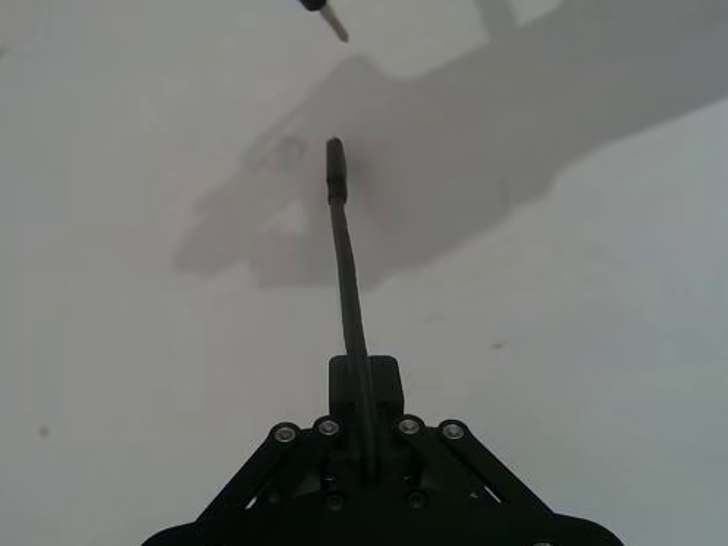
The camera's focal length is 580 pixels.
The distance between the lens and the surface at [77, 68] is 34 centimeters.
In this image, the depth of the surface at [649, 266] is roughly 18 centimeters.
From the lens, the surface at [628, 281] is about 18 centimeters away.
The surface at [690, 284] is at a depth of 18 centimeters.
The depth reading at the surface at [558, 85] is 21 centimeters.
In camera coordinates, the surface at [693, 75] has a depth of 20 centimeters.
